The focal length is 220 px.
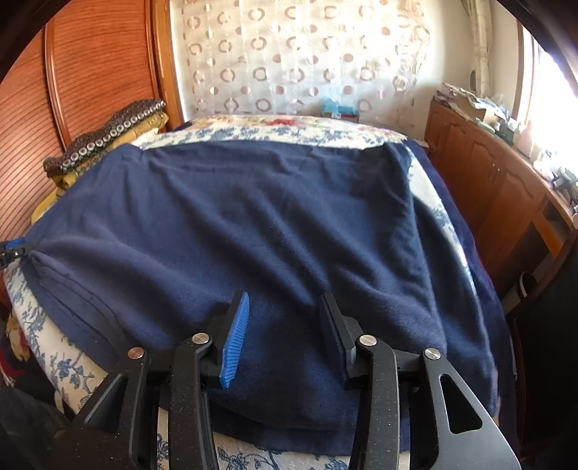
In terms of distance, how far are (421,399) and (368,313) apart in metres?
0.06

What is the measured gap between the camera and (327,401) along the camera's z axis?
0.08 meters

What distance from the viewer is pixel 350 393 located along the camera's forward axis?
8.6 centimetres

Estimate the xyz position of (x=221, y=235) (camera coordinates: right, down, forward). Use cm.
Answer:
(-4.7, -0.3, 16.5)

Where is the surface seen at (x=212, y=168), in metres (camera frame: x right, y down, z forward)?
(-0.087, -0.087, 0.252)

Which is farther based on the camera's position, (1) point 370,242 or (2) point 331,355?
(1) point 370,242

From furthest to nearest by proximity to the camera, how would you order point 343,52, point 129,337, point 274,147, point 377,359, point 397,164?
point 343,52 > point 274,147 > point 397,164 > point 129,337 > point 377,359

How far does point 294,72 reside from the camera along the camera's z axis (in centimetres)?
154.7

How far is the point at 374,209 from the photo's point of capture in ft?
0.56

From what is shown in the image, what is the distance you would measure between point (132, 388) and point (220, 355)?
35 millimetres

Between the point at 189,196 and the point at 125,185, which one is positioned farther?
the point at 125,185

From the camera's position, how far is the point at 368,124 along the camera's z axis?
1731mm

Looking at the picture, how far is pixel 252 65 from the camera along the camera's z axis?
5.060 feet

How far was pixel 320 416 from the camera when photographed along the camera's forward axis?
8.0 centimetres

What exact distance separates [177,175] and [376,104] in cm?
198.4

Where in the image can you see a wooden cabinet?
(506, 188)

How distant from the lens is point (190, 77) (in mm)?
1645

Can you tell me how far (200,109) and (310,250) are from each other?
7.869ft
